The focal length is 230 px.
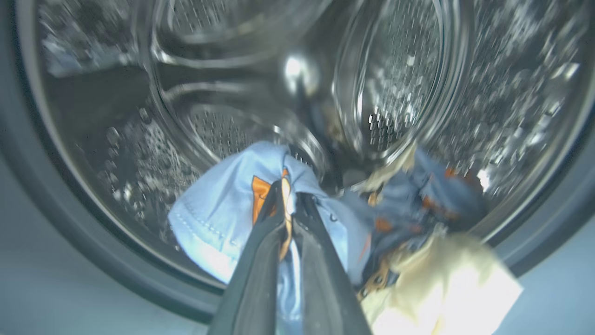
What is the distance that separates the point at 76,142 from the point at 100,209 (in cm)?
5.7

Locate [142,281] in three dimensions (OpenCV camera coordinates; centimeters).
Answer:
(-13.0, 8.6, 18.7)

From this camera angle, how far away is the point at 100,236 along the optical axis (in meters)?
0.176

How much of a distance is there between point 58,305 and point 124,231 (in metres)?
0.078

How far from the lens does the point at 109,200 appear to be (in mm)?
198

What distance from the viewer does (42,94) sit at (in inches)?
5.64

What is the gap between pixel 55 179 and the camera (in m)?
0.153

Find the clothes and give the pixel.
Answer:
(223, 214)

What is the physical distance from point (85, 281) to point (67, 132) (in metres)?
0.112

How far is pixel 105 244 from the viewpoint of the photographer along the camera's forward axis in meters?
0.178

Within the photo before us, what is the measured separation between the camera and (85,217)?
171 millimetres

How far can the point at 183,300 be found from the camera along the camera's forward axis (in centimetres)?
19.8

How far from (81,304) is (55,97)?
14.3 cm

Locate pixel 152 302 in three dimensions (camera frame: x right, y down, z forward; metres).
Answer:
(-0.117, 0.101, 0.181)

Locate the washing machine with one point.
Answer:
[395,93]

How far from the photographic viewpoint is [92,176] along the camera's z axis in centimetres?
18.8

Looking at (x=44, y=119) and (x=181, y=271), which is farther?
(x=181, y=271)
